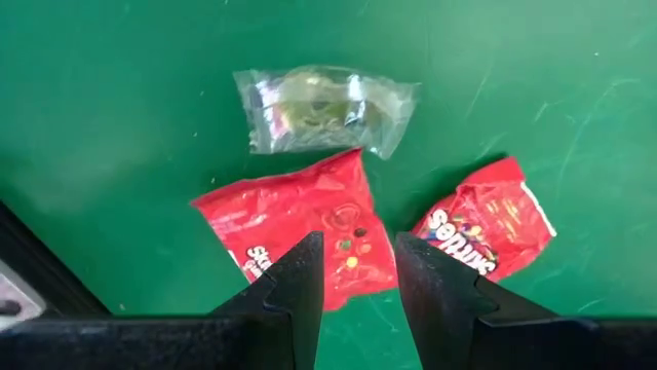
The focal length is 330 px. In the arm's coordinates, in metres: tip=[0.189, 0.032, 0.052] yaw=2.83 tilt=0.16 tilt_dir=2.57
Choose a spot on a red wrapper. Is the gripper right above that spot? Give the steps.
Red wrapper: at (487, 225)
Going straight down, the gripper lands at: (338, 192)
Error right in the image ~ 0.081 m
Error up in the image ~ -0.025 m
Image right, in the arm's axes = (cos(yaw), sin(yaw)) = (cos(2.83), sin(2.83)) = (-0.952, 0.307)
Image up, in the arm's axes = (-sin(yaw), cos(yaw)) = (-0.307, -0.952)
Move = error right * image right + error up * image up = 0.081 * (-0.952, 0.307) + (-0.025) * (-0.307, -0.952) = (-0.069, 0.049) m
Target = tip + move = (0.189, 0.032) + (-0.069, 0.049) = (0.120, 0.081) m
Length of the move = sqrt((-0.069)**2 + 0.049**2) = 0.085 m
Lined up (within 0.02 m)? 0.085 >= 0.02, so no
